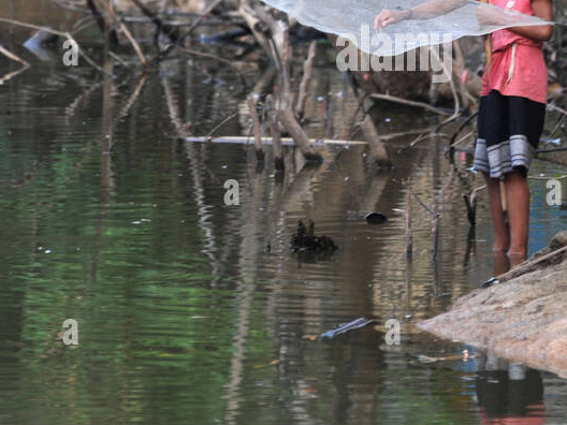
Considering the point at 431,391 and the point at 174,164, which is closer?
the point at 431,391

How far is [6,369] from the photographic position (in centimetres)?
558

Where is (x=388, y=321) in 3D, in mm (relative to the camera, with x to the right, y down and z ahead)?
(372, 387, 6119)

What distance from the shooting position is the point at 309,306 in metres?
6.34

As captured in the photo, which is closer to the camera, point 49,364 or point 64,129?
point 49,364

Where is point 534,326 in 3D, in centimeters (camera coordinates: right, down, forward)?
(86, 39, 585)

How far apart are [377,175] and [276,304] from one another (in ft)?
8.15

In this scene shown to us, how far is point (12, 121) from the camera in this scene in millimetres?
10188

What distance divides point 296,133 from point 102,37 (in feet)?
15.5

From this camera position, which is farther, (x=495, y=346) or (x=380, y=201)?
(x=380, y=201)

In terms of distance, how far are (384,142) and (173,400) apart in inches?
178

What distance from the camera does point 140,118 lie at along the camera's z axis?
10.4 m

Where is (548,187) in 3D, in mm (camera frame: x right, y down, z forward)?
(1293, -121, 8334)

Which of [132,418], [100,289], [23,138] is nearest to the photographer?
[132,418]

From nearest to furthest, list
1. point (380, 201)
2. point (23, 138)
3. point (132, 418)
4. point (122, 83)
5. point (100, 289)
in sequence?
point (132, 418) < point (100, 289) < point (380, 201) < point (23, 138) < point (122, 83)

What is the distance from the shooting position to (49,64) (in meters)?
12.5

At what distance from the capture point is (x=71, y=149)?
30.7 feet

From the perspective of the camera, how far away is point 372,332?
5.99 m

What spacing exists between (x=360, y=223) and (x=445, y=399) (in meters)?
2.51

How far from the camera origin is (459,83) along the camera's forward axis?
9.21 meters

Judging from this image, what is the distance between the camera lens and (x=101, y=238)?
7.38 meters

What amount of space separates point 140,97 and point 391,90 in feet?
5.72

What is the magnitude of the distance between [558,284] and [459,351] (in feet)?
1.91
